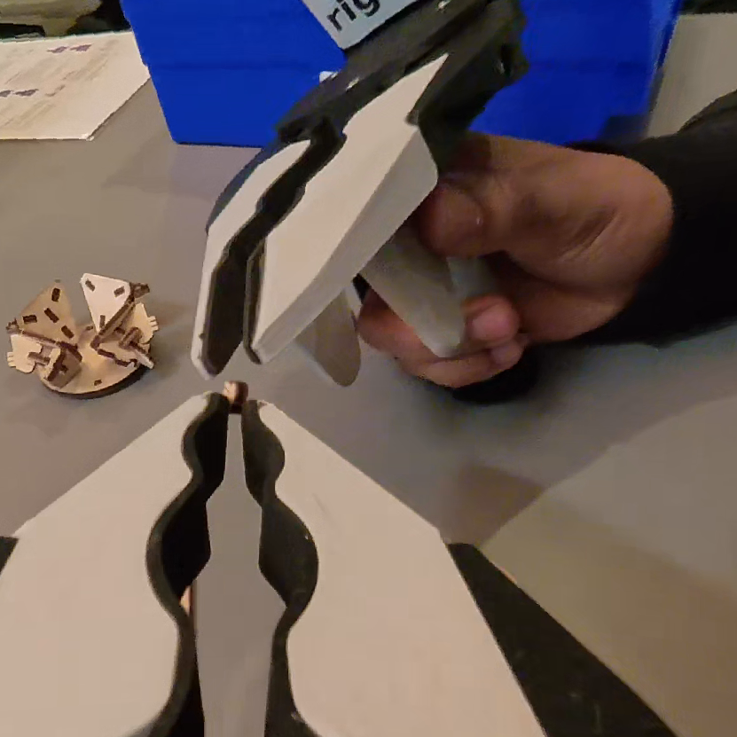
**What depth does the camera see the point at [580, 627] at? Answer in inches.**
8 in

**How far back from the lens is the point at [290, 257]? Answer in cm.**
15 cm

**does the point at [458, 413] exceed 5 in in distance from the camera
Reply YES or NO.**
YES

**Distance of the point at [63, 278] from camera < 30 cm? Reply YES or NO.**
NO

